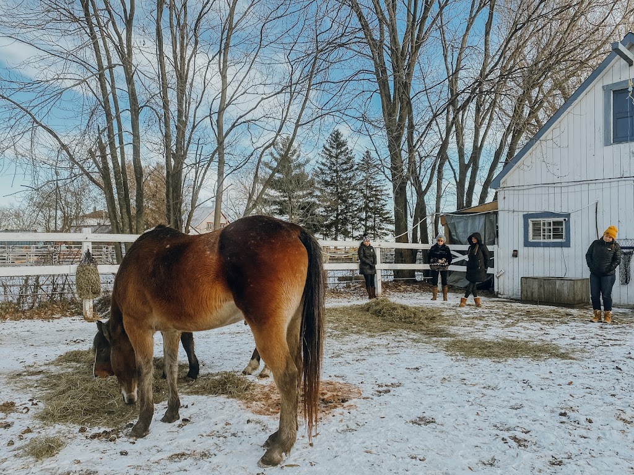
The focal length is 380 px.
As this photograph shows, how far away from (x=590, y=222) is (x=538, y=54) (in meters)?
5.63

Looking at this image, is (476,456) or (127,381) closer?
(476,456)

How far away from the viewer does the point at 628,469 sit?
2.34m

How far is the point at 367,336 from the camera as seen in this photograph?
617 cm

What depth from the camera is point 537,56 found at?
11.8 meters

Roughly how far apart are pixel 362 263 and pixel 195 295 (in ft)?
26.0

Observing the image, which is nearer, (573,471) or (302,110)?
(573,471)

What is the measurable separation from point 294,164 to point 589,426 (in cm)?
2769

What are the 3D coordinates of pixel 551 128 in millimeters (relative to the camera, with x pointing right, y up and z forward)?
(6261, 2903, 10141)

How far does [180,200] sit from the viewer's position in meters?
11.3

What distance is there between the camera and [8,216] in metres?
27.0

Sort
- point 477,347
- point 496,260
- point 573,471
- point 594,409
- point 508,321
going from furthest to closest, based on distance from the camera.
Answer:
1. point 496,260
2. point 508,321
3. point 477,347
4. point 594,409
5. point 573,471

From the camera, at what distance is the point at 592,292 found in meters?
7.42

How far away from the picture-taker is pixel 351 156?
1312 inches

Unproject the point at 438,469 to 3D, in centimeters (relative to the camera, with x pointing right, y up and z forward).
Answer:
(76, -144, 236)

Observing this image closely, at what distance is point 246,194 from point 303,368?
24.9 m

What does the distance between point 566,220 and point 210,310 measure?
1007 cm

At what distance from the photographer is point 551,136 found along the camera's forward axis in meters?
10.2

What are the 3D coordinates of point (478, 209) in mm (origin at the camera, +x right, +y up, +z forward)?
(5169, 903, 12164)

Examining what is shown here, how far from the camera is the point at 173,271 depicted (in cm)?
291

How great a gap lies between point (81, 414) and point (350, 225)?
30.5m

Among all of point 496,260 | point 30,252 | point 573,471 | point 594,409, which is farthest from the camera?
point 496,260
